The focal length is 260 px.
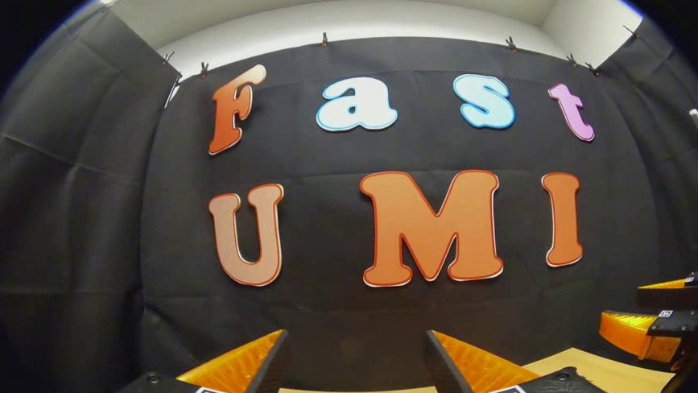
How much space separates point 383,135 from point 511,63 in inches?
29.77

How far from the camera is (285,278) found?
73.5 cm

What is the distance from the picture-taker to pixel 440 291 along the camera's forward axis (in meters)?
0.63

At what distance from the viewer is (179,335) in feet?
2.28

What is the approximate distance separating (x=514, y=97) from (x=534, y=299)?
792 millimetres

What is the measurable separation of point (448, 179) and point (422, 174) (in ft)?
0.26

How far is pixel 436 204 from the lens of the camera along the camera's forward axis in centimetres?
70.0

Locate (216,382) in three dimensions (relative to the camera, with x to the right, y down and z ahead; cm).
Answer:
(-5.5, 8.3, 6.7)

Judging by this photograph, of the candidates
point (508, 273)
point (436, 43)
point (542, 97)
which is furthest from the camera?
point (436, 43)

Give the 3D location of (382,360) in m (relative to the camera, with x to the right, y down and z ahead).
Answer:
(0.099, 0.546, 0.612)

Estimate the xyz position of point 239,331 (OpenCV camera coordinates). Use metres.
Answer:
(-0.379, 0.506, 0.703)

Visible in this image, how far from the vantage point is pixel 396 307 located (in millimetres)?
648

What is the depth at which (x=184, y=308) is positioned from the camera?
72.7cm

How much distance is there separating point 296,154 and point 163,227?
631 millimetres

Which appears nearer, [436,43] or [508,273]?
[508,273]

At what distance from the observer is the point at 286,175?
82.7 centimetres

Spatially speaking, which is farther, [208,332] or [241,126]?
[241,126]

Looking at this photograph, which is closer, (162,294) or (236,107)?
(162,294)

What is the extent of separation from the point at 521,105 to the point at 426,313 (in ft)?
2.88

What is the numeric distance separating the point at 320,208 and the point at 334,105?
43.5cm

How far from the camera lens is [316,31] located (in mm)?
1227

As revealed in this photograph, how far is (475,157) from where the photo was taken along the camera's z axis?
70.0cm

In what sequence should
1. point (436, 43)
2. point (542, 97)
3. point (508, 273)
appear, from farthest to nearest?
1. point (436, 43)
2. point (542, 97)
3. point (508, 273)
